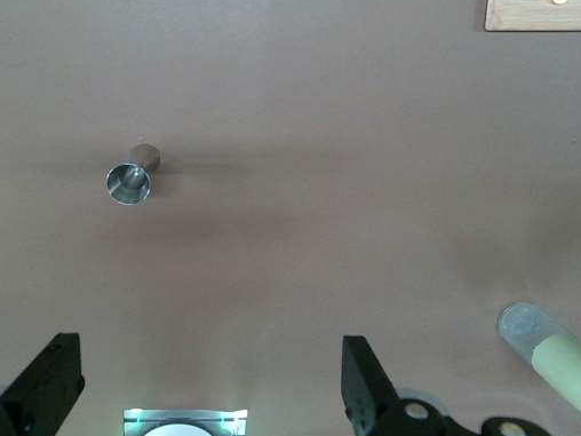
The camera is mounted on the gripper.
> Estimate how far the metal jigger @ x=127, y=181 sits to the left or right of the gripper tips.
Approximately 12.1cm to the left.
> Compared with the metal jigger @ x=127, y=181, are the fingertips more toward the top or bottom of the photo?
The fingertips are nearer the bottom of the photo than the metal jigger @ x=127, y=181.
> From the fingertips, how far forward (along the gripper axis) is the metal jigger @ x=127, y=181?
The metal jigger @ x=127, y=181 is 34.4cm ahead.
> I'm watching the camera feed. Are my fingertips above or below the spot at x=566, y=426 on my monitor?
The fingertips appear above the spot at x=566, y=426 in the frame.
